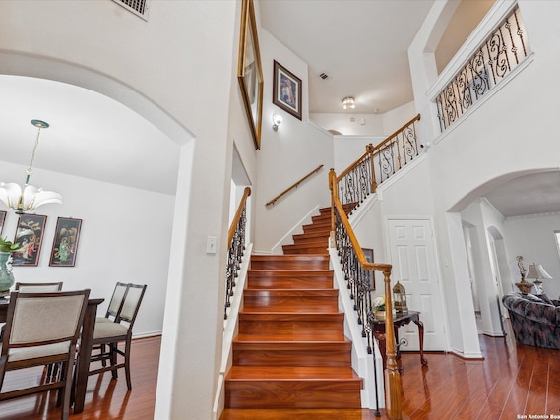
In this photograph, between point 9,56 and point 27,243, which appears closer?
point 9,56

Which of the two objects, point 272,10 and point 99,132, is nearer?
point 99,132

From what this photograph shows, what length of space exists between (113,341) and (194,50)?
295 cm

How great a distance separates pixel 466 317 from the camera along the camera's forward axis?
12.4 feet

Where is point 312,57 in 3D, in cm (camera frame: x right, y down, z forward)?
(76, -353, 619)

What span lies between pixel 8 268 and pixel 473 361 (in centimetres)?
551

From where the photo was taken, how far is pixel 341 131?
7875 mm

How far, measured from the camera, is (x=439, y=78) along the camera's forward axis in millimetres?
4291

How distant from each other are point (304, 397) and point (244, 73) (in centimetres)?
311

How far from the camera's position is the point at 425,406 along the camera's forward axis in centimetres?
229

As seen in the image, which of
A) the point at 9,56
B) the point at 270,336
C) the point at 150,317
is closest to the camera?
the point at 9,56

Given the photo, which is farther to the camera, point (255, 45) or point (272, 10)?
point (272, 10)

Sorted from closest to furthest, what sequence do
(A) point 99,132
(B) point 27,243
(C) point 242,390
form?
1. (C) point 242,390
2. (A) point 99,132
3. (B) point 27,243

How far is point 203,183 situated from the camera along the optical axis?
208cm

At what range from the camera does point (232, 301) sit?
9.23 feet

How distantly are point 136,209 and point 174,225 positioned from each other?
4.19 meters

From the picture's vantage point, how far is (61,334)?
2253 millimetres

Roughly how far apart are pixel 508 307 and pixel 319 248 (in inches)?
145

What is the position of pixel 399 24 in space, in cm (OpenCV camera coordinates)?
(237, -369, 527)

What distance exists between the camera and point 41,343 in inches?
85.1

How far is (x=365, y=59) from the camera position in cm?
623

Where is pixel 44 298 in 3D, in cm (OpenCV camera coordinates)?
(-185, 70, 216)

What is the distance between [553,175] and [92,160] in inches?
302
